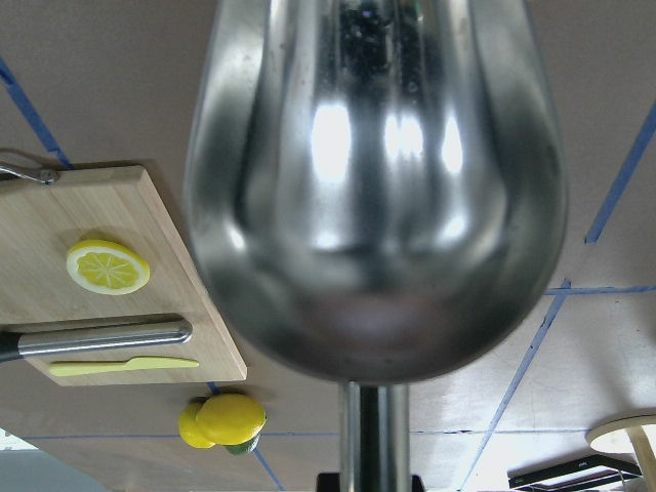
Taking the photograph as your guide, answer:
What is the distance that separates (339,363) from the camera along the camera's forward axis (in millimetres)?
95

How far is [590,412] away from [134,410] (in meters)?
0.671

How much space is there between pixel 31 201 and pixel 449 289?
1.132ft

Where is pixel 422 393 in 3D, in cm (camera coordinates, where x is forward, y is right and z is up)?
(64.3, 12.7, -20.2)

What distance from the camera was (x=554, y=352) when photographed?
1.781 feet

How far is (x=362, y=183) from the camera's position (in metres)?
0.085

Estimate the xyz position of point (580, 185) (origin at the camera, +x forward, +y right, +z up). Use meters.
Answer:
(0.343, 0.182, 0.043)

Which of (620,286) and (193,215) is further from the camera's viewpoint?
(620,286)

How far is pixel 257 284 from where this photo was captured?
96 mm

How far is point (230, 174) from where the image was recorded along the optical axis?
98 mm

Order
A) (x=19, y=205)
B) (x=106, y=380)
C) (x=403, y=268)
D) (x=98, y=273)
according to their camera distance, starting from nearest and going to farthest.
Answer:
(x=403, y=268) < (x=19, y=205) < (x=98, y=273) < (x=106, y=380)

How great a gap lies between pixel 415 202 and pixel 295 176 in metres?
0.023

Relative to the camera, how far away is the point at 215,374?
561 millimetres

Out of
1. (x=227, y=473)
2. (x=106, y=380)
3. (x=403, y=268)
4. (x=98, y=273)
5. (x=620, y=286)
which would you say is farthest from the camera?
(x=227, y=473)

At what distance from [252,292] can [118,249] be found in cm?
30.0

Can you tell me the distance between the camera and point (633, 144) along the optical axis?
1.029 ft

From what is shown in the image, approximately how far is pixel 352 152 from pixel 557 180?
80 millimetres

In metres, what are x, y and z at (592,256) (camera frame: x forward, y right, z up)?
(0.407, 0.227, -0.011)

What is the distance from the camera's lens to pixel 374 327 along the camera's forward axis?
89 mm

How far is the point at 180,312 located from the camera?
1.489 ft

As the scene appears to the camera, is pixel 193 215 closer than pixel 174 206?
Yes

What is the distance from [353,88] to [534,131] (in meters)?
0.062

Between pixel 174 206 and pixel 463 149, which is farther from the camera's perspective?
pixel 174 206
